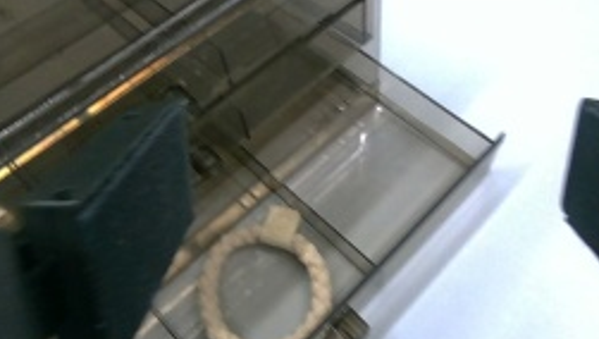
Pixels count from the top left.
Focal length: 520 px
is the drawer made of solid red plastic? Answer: no, it's see-through and smoky grey-brown
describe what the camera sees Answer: An open smoky transparent drawer with a divider holds a beige braided ring, with dark gripper fingers at the left and right edges and a white surface beyond.
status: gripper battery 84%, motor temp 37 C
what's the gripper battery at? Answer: 84%
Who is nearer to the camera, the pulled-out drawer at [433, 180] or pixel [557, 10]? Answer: pulled-out drawer at [433, 180]
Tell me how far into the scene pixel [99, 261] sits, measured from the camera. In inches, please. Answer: 3.0
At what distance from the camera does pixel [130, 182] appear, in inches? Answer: 3.3
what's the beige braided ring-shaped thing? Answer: looks like a rope ring
